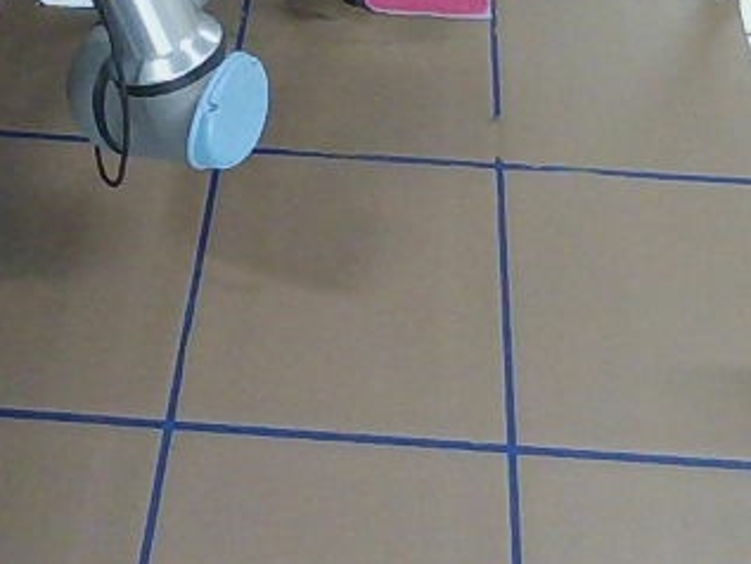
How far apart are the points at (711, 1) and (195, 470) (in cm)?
108.3
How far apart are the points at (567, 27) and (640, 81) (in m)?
0.15
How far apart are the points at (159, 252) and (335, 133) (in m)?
0.31
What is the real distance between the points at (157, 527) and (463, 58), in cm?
79.9
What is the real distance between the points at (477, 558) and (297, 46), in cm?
78.0
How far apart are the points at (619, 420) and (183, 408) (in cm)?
51.5
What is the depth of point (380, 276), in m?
1.13
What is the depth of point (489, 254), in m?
1.15
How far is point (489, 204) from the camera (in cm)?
119.7
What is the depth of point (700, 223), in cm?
118.4
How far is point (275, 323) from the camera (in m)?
1.09
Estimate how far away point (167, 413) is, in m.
1.03
